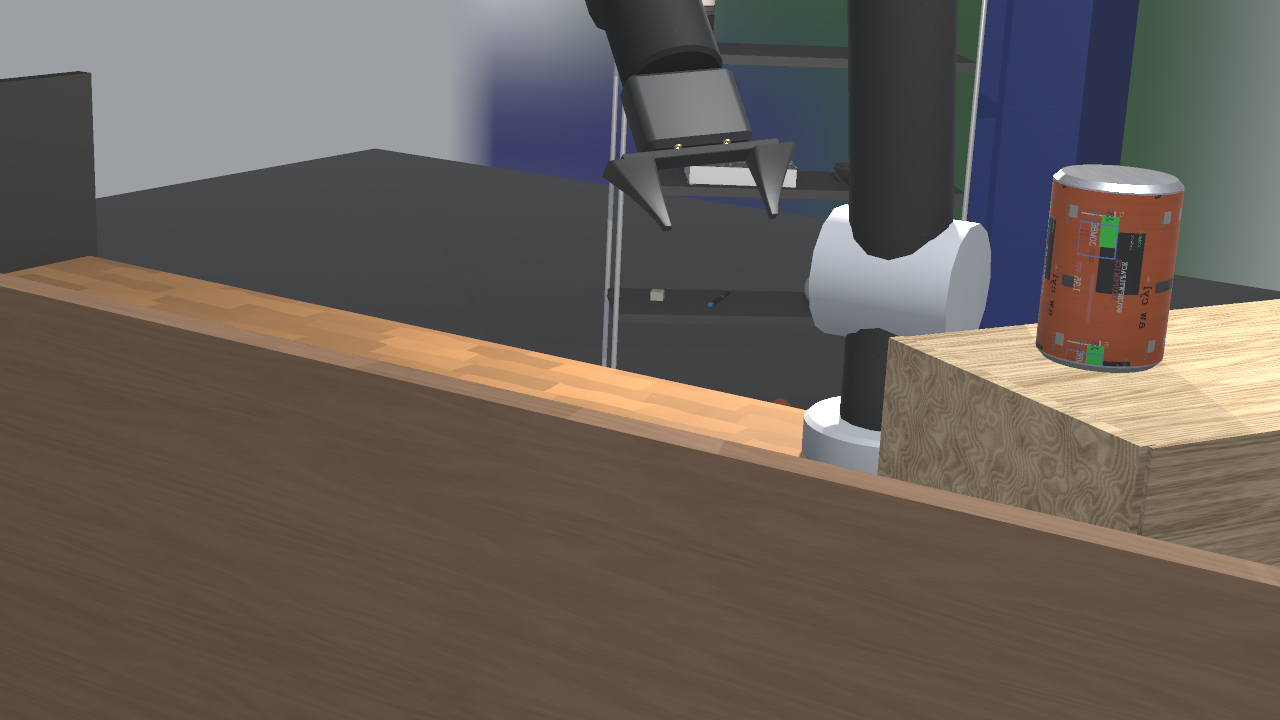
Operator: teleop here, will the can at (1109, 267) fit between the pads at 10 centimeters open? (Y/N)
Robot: Y
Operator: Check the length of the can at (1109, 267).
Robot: Roughly 12.0 centimeters
